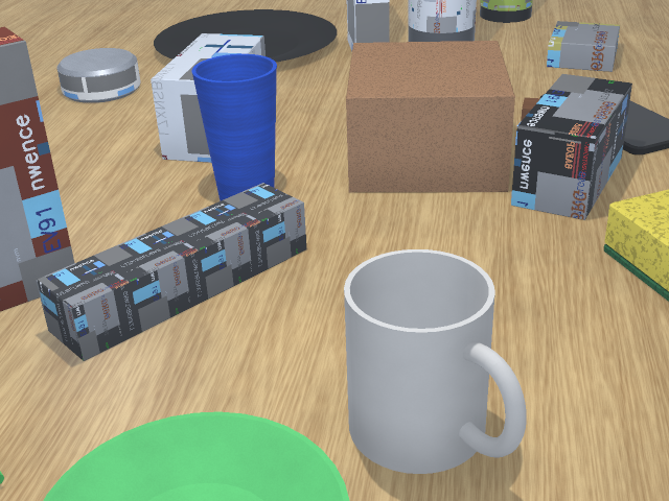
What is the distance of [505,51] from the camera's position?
1.038 metres

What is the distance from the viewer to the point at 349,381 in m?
0.469

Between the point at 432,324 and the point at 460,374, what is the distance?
69 mm

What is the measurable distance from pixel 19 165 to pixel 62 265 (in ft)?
0.271

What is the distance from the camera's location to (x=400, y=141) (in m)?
0.716

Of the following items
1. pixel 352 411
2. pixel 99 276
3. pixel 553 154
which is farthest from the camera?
pixel 553 154

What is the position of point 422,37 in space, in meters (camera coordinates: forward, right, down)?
(0.988, 0.099, -0.239)

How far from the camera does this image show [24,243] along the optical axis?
59.9 centimetres

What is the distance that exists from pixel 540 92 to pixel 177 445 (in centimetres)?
60.7

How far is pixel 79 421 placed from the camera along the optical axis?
0.510m

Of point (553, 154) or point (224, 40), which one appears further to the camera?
point (224, 40)

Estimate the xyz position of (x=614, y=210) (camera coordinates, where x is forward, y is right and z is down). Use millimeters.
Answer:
(625, 198, -28)

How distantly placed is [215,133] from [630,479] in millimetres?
398

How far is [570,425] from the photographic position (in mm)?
493

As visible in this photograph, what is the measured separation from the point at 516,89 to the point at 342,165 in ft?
0.830

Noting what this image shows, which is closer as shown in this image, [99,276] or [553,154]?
[99,276]

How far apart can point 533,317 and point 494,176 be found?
0.180 m

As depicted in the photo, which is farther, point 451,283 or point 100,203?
point 100,203

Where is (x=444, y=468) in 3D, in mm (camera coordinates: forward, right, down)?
(466, 58, 115)

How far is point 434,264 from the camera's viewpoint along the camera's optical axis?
0.483 meters

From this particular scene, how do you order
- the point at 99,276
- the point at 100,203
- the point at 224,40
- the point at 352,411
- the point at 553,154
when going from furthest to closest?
1. the point at 224,40
2. the point at 100,203
3. the point at 553,154
4. the point at 99,276
5. the point at 352,411

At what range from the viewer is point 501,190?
2.406 ft

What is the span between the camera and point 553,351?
551mm
